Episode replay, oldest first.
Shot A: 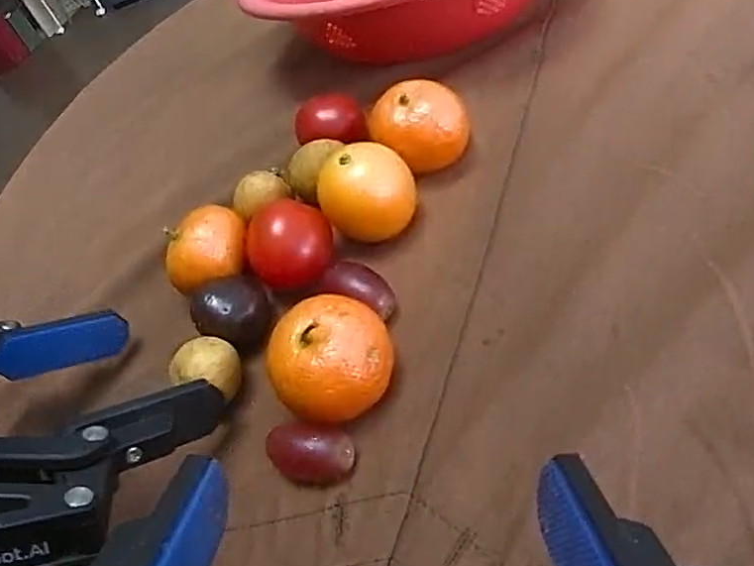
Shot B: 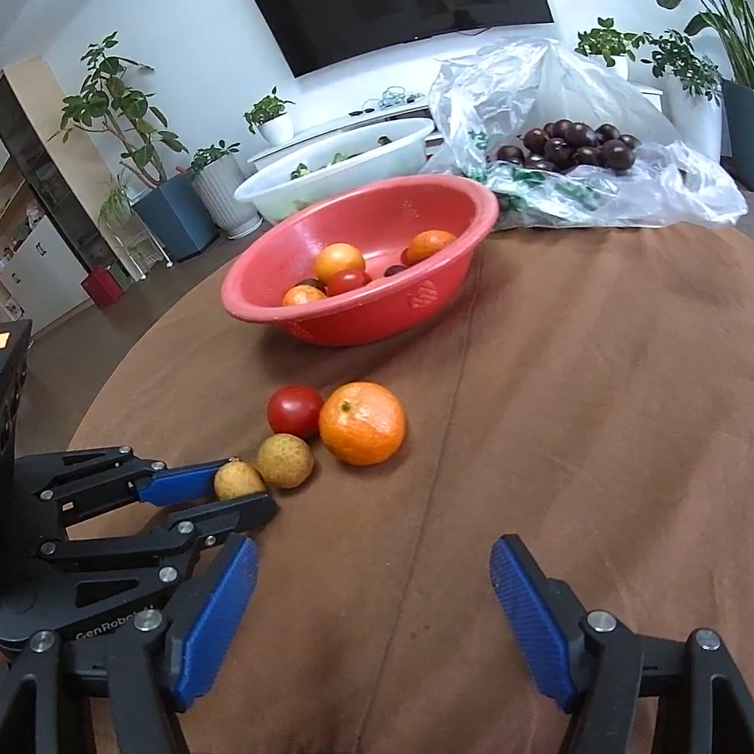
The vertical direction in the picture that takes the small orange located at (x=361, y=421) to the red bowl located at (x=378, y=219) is up.
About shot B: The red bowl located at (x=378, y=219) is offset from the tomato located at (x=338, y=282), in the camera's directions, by 29 mm to the right, 79 mm up and 46 mm forward.
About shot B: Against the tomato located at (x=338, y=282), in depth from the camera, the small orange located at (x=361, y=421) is closer.
